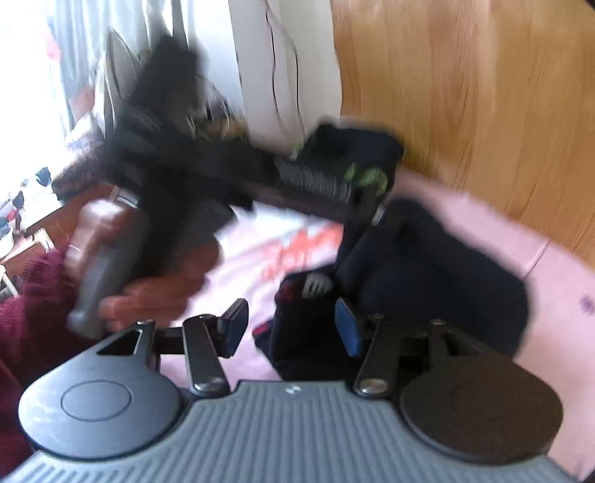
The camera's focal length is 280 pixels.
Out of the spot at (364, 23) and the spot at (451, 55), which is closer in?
spot at (451, 55)
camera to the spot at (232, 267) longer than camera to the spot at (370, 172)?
No
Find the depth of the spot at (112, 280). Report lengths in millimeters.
123
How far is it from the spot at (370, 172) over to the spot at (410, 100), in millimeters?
191
